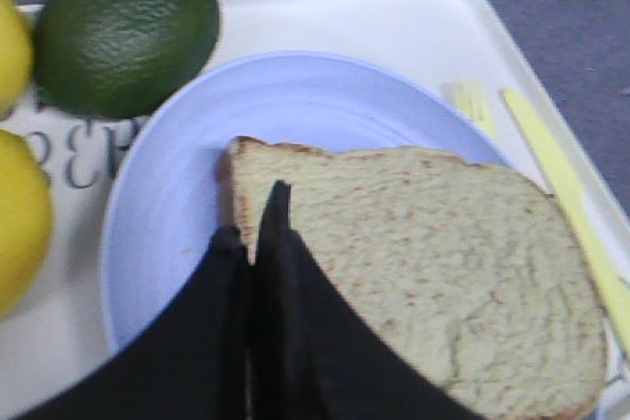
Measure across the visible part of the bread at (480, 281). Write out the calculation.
Real size ≈ 14.7 cm
Endpoints: (285, 144), (605, 369)
Apparent size = √((605 - 285)² + (369 - 144)²) = 391 px
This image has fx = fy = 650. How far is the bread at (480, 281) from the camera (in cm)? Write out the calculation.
Distance = focal length × real size / apparent size = 650 × 14.7 / 391 = 24.4 cm
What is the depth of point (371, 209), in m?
0.254
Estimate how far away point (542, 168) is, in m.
0.388
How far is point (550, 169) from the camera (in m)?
0.388
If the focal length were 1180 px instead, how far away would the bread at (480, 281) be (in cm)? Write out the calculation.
Distance = focal length × real size / apparent size = 1180 × 14.7 / 391 = 44.4 cm
